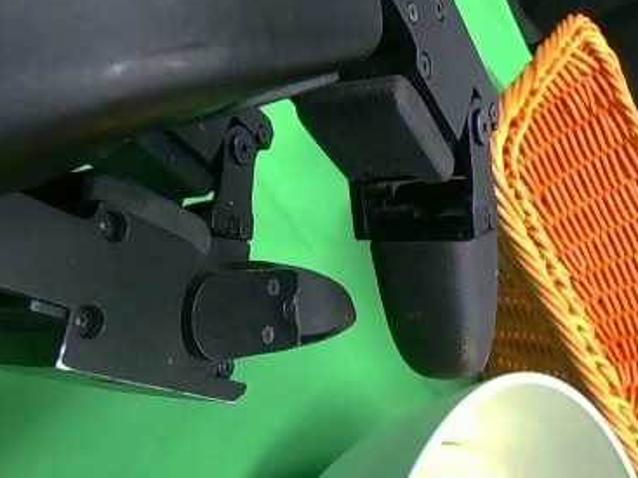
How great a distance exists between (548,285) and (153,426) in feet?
0.532

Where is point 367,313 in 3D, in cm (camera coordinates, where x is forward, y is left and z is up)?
(31.9, -2.3, -3.5)

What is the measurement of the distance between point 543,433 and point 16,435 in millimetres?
187

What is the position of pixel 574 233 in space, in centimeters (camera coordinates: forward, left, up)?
(43.7, -16.9, 0.3)

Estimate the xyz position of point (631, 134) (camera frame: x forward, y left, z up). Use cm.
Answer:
(40.0, -19.2, 6.4)

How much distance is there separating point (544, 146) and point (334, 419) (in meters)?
0.229

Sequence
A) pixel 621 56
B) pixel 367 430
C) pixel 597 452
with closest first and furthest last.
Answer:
1. pixel 597 452
2. pixel 367 430
3. pixel 621 56

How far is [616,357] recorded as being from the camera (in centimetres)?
46.6

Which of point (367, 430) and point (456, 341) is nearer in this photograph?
point (456, 341)

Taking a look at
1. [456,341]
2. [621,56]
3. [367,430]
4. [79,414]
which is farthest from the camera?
[621,56]

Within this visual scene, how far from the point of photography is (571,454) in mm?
265

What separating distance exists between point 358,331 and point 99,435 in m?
0.127

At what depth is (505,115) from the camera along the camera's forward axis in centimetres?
28.0

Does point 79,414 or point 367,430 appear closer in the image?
point 79,414

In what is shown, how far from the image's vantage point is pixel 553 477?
10.71 inches

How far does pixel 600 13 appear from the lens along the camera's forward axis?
2.521 ft

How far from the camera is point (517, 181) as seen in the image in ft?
0.887

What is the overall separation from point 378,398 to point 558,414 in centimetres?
8.7

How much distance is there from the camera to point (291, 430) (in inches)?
10.80

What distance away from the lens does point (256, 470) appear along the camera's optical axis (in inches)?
10.21

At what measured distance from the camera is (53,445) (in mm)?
213

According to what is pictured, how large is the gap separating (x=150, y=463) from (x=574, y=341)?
17.6 centimetres
